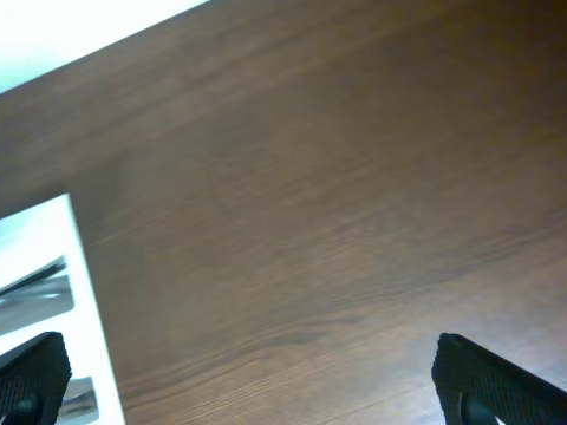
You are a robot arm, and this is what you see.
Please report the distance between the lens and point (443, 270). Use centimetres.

About 39.1 centimetres

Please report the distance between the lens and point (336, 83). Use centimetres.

About 44.2 centimetres

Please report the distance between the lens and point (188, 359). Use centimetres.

About 37.8 centimetres

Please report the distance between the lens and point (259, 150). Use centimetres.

About 42.7 centimetres

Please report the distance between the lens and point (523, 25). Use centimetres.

About 44.9 centimetres

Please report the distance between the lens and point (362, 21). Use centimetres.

About 46.0 centimetres

